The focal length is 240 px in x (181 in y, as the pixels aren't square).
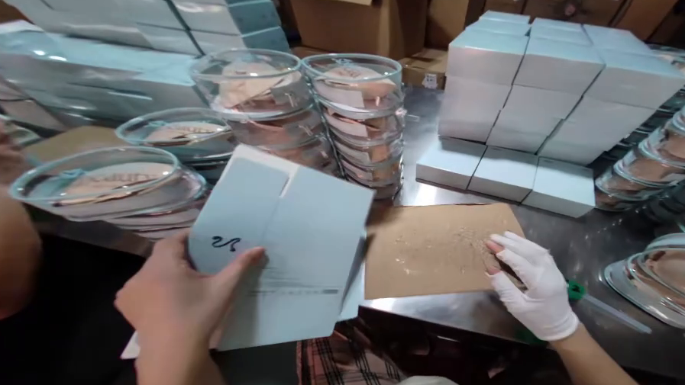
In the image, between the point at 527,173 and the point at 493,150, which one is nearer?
the point at 527,173

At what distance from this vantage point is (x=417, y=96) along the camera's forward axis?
3.458ft

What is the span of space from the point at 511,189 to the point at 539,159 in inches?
6.21

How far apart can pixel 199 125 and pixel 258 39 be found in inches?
16.04

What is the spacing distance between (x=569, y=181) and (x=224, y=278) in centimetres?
65.6

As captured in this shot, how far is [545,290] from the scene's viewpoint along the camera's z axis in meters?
0.19

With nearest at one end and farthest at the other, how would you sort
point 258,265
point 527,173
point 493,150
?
point 258,265
point 527,173
point 493,150

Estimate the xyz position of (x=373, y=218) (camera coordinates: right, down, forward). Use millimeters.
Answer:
(66, 73, 537)

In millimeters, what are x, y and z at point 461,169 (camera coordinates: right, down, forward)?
(270, -75, 519)

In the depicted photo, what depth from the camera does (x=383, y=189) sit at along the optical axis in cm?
57.5

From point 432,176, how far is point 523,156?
25.1 cm

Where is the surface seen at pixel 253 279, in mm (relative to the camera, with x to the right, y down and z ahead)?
(-101, 140, 335)

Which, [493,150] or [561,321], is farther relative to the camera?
[493,150]

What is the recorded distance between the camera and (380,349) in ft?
1.64

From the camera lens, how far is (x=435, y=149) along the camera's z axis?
1.944 feet

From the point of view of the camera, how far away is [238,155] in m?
0.34

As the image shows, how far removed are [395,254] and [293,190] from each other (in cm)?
23.4

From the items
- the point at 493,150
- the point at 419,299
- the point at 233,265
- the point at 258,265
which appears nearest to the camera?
the point at 233,265

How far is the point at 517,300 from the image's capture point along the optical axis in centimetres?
20.7

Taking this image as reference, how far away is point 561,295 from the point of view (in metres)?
0.19

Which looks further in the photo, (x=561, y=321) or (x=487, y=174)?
(x=487, y=174)

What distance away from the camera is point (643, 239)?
347mm

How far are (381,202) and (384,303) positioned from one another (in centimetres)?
29.0
